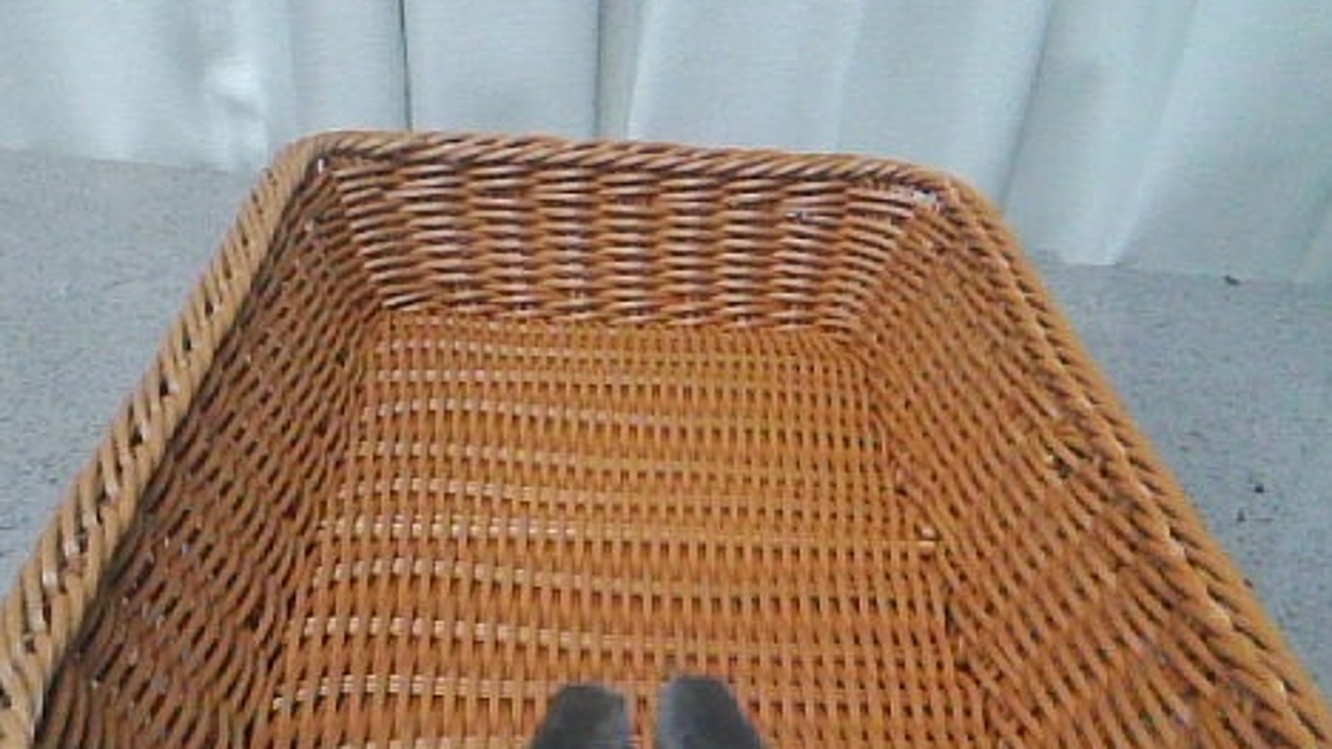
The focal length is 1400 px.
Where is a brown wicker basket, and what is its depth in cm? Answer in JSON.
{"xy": [502, 420], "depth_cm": 43.1}
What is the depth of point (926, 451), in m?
0.413
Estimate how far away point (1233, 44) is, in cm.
56.1
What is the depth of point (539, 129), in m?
0.605
